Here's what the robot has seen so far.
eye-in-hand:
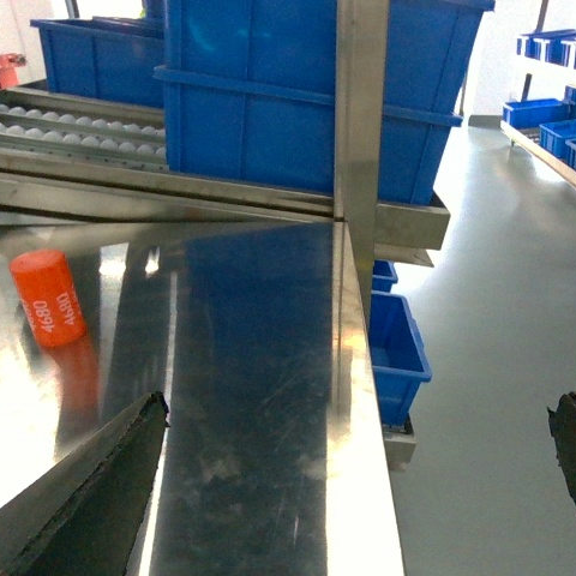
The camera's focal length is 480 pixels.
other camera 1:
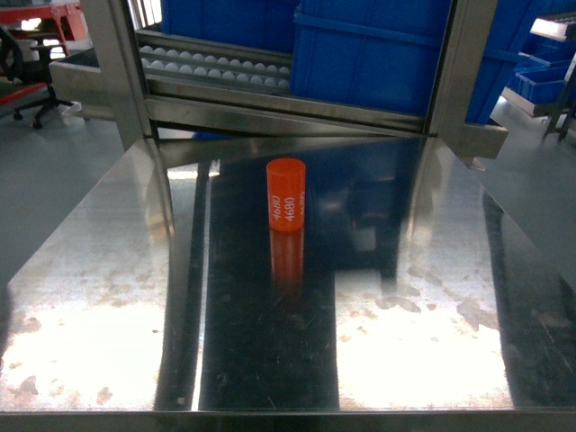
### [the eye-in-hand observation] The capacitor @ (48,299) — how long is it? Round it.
0.09 metres

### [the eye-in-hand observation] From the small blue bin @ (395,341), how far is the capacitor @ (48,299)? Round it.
1.02 metres

